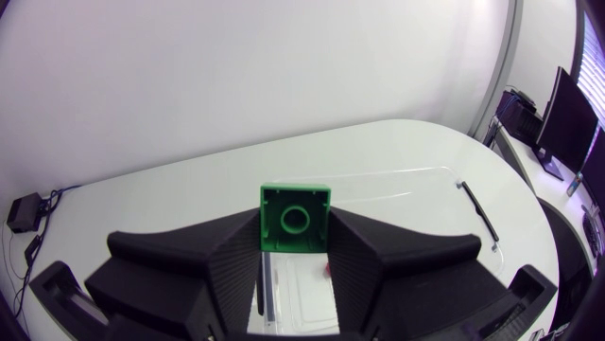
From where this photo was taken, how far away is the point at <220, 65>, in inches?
16.4
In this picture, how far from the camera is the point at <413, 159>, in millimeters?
550
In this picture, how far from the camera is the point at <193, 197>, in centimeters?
42.4
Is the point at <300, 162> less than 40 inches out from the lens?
Yes
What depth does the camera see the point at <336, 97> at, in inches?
23.2
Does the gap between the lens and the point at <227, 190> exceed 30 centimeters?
Yes
